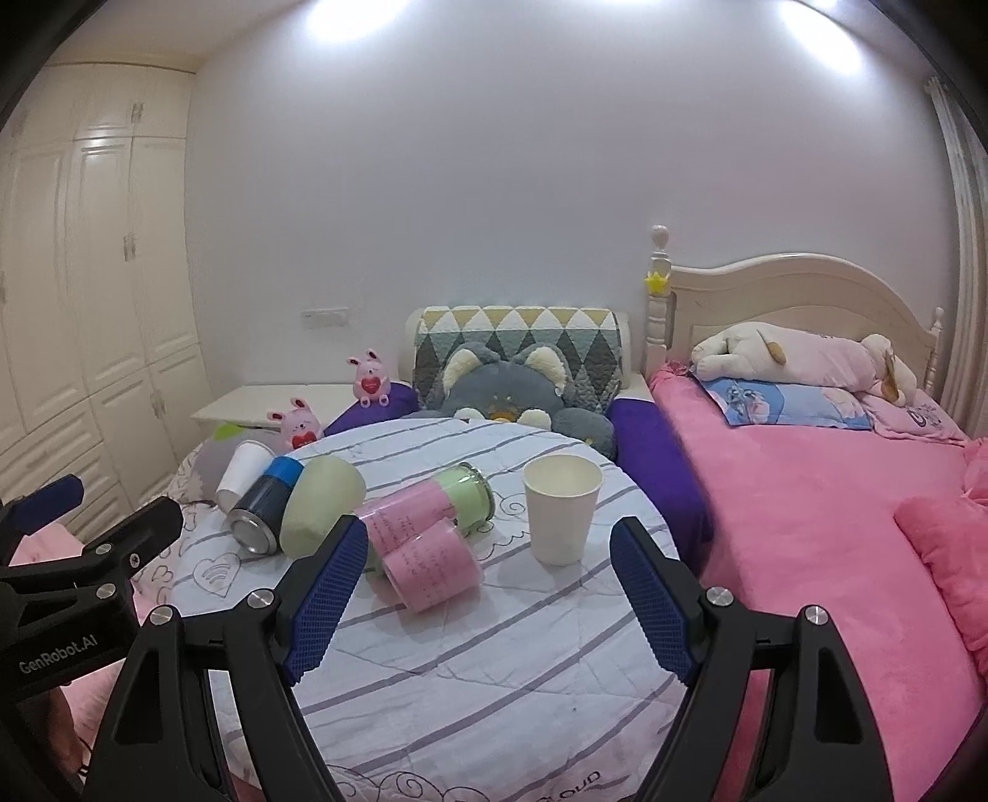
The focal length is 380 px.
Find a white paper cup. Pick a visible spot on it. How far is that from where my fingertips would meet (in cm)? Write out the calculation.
Where the fingertips would meet: pixel (490, 528), depth ≈ 12.9 cm
White paper cup: pixel (560, 483), depth ≈ 34.4 cm
Forward = object depth - fingertip depth = 34.4 - 12.9 = 21.5 cm
Right of the fingertips ≈ 6.7 cm
Down from the fingertips ≈ 1.9 cm
Total distance = sqrt(forward^2 + right^2 + down^2) = sqrt(21.5^2 + 6.7^2 + 1.9^2) = 22.6 cm
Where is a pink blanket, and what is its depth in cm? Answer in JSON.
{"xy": [804, 502], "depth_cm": 54.6}
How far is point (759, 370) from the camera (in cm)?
91.6
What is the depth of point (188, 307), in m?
1.509
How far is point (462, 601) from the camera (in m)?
0.297
